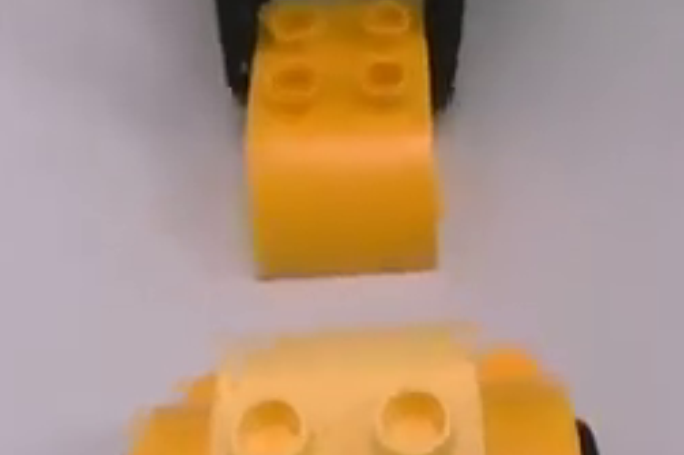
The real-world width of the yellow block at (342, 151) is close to 1.2in.
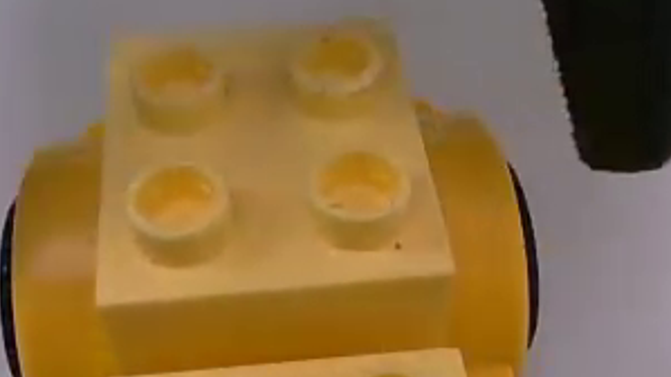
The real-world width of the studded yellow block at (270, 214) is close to 1.3in.
